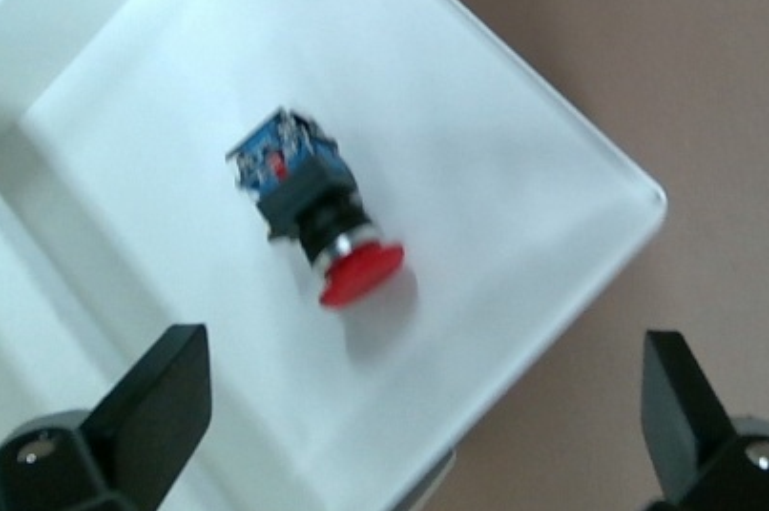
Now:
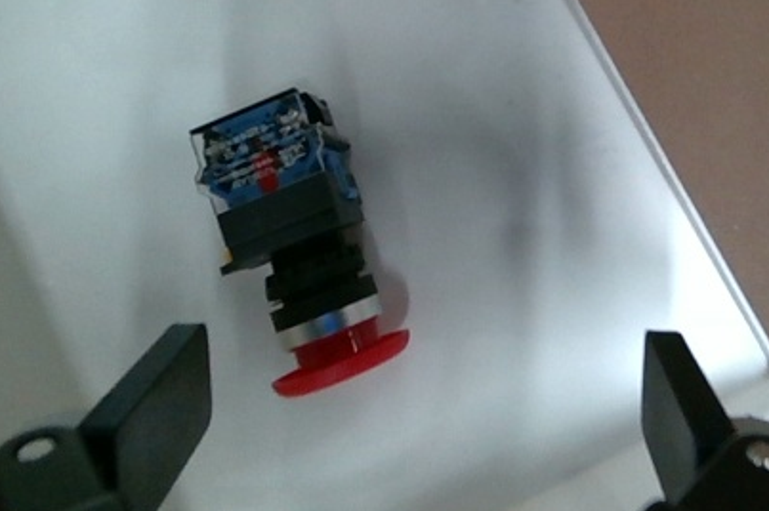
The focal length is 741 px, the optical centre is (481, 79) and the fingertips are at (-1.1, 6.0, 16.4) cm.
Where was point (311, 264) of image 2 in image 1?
[321, 213]
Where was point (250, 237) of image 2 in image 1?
[279, 211]
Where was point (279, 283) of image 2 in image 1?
[303, 232]
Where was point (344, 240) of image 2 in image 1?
[340, 194]
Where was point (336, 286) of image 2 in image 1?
[340, 222]
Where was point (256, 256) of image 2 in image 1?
[286, 221]
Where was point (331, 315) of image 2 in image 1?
[343, 242]
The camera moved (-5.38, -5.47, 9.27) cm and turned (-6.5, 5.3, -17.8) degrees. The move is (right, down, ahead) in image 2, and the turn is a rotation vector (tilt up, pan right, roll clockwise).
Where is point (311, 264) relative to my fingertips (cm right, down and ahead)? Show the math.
In image 1: (321, 213)
Lens distortion: small
With the camera's turn undone = (321, 213) rotated by (6.5, -5.3, 17.8) degrees = (229, 65)
Parallax in y = 65 - 264 = -199 px
Pixels from centre = 65 - 79 = -14 px
Depth = (focal length * move down - pixels from centre * move ahead) / parallax = (741 * (-5.47) - (-14) * 9.27) / (-199) = (-4053.27 - (-129.78)) / (-199) = -3923.49 / (-199) = 19.7 cm
Right of the camera = (x - centre x) * depth / focal length = (311 - 481) * 19.7 / 741 = -4.5 cm
Down from the camera = (y - centre y) * depth / focal length = (264 - 79) * 19.7 / 741 = 4.9 cm
Offset = (right, down, depth) - fingertips = (-4.5, 4.9, 19.7) - (-1.1, 6.0, 16.4) = (-3.4, -1.1, 3.3) cm
Between the fingers? no
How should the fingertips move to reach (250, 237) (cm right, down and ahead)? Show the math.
In image 1: (279, 211)
Lens distortion: small
With the camera's turn undone = (279, 211) rotated by (6.5, -5.3, 17.8) degrees = (188, 50)
Parallax in y = 50 - 237 = -187 px
Pixels from centre = 50 - 79 = -29 px
Depth = (focal length * move down - pixels from centre * move ahead) / parallax = (741 * (-5.47) - (-29) * 9.27) / (-187) = (-4053.27 - (-268.83)) / (-187) = -3784.44 / (-187) = 20.2 cm
Right of the camera = (x - centre x) * depth / focal length = (250 - 481) * 20.2 / 741 = -6.3 cm
Down from the camera = (y - centre y) * depth / focal length = (237 - 79) * 20.2 / 741 = 4.3 cm
Offset = (right, down, depth) - fingertips = (-6.3, 4.3, 20.2) - (-1.1, 6.0, 16.4) = (-5.2, -1.7, 3.8) cm
Between the fingers? no
